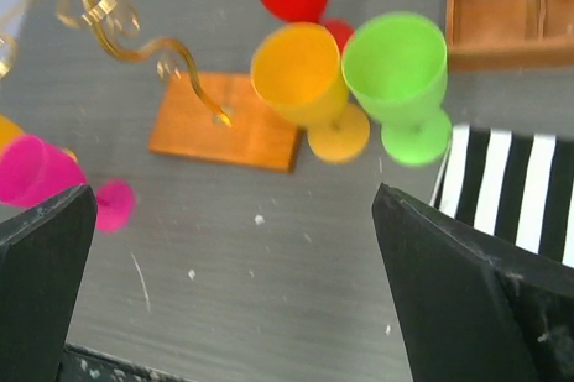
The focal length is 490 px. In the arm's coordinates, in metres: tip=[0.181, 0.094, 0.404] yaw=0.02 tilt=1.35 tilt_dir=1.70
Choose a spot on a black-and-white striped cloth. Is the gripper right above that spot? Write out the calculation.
Black-and-white striped cloth: at (561, 198)
Where the gripper would land: (409, 316)
Gap right in the picture ~ 0.151 m
Gap up in the picture ~ 0.095 m
Picture right, in the arm's axes = (cos(yaw), sin(yaw)) = (cos(0.02), sin(0.02)) = (1.000, 0.020)
Picture up, in the arm's axes = (-sin(yaw), cos(yaw)) = (-0.020, 1.000)
Move = gap right * picture right + gap up * picture up = 0.151 * (1.000, 0.020) + 0.095 * (-0.020, 1.000) = (0.149, 0.098) m
Goal = tip + move = (0.181, 0.094) + (0.149, 0.098) = (0.330, 0.192) m
Distance to move = sqrt(0.149**2 + 0.098**2) = 0.178 m
Lined up (within 0.02 m)? 0.178 >= 0.02, so no
